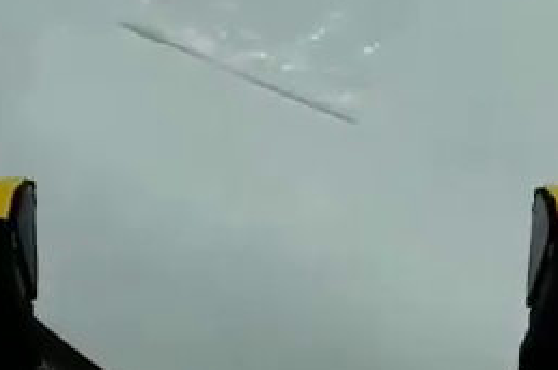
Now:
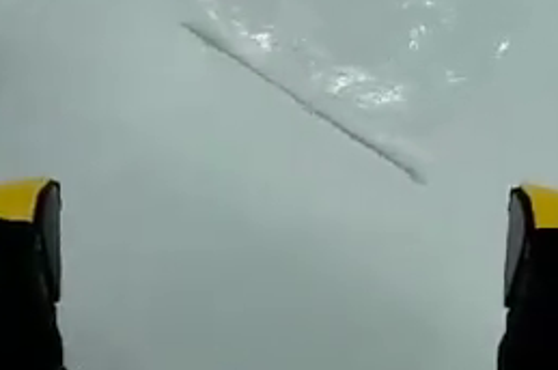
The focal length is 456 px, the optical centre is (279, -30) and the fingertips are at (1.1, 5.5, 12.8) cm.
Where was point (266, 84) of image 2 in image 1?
[204, 64]
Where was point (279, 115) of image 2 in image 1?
[220, 86]
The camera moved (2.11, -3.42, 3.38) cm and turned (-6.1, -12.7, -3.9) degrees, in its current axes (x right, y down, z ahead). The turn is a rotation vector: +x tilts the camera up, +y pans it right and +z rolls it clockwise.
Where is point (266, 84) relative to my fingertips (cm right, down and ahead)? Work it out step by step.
Match in image 1: (204, 64)
Lens distortion: small
Corrected for the turn = (204, 64) rotated by (6.1, 12.7, 3.9) degrees = (302, 12)
Disparity in y = 12 − 84 = -72 px
Pixels from centre = 12 − (-30) = 42 px
Depth = (focal length × move down − pixels from centre × move ahead) / disparity = (456 × (-3.42) − 42 × 3.38) / (-72) = (-1559.52 − 141.96) / (-72) = -1701.48 / (-72) = 23.6 cm
Right of the camera ≈ -0.7 cm
Down from the camera ≈ 6.1 cm
Offset = (right, down, depth) − fingertips = (-0.7, 6.1, 23.6) − (1.1, 5.5, 12.8) = (-1.8, 0.6, 10.8) cm
Would closing now pinch that exact spot? no
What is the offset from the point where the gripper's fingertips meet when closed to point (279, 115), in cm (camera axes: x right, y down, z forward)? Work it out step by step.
Match in image 1: (220, 86)
Lens distortion: small
Corrected for the turn = (220, 86) rotated by (6.1, 12.7, 3.9) degrees = (316, 34)
Disparity in y = 34 − 115 = -81 px
Pixels from centre = 34 − (-30) = 64 px
Depth = (focal length × move down − pixels from centre × move ahead) / disparity = (456 × (-3.42) − 64 × 3.38) / (-81) = (-1559.52 − 216.32) / (-81) = -1775.84 / (-81) = 21.9 cm
Right of the camera ≈ 0.0 cm
Down from the camera ≈ 7.2 cm
Offset = (right, down, depth) − fingertips = (0.0, 7.2, 21.9) − (1.1, 5.5, 12.8) = (-1.1, 1.7, 9.1) cm
Would closing now pinch that exact spot? no
